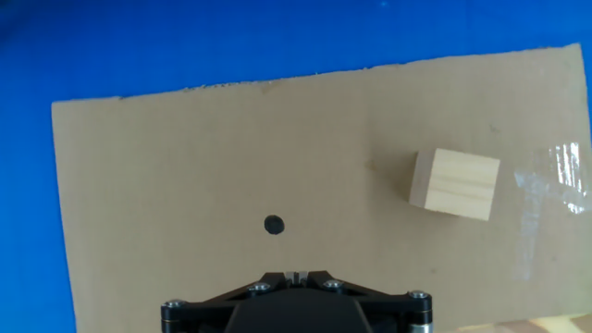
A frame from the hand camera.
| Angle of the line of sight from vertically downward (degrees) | 1 |
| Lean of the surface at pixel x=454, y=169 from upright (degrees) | 89 |
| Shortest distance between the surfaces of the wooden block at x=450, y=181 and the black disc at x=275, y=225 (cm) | 13 |
